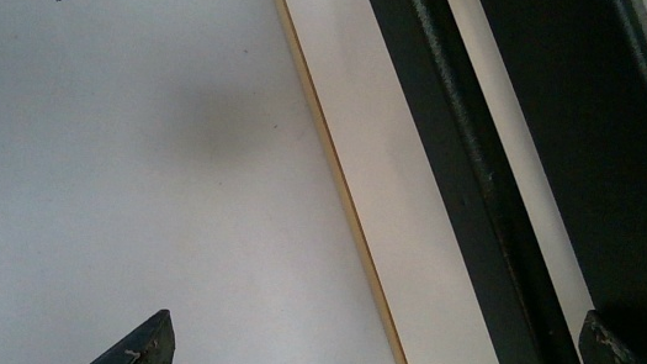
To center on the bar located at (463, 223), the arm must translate right.
